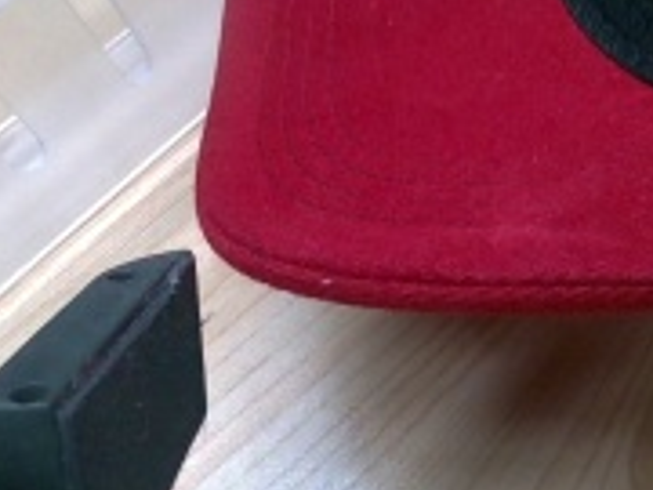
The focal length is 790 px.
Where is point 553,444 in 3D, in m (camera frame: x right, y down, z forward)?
(0.047, 0.042, 0.159)

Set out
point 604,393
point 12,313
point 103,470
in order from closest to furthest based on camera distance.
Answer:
1. point 103,470
2. point 604,393
3. point 12,313

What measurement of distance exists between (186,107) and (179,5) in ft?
0.101

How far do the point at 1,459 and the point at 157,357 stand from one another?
21mm

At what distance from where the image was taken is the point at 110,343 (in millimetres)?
80

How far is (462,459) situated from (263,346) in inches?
2.29

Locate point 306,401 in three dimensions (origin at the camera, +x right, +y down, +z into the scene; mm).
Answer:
(-4, 36, 181)

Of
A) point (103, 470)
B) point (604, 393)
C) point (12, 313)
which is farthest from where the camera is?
point (12, 313)

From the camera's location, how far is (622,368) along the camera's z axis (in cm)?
16.4

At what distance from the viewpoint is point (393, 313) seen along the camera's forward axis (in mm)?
190

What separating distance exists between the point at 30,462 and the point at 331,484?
0.348 ft

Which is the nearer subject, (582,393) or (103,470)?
(103,470)

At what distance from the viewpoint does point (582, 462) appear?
0.506ft

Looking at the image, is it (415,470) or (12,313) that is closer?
(415,470)

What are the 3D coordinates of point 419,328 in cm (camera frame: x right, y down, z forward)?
(2.2, 2.0, 18.5)

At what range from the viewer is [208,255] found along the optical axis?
0.219 m

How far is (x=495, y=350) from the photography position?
0.176m

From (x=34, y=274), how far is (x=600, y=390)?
0.158 m

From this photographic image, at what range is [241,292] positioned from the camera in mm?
207

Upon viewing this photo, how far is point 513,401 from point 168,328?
0.099 m

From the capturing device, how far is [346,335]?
0.190 m

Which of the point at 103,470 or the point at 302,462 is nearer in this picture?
the point at 103,470

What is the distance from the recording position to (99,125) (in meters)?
0.225
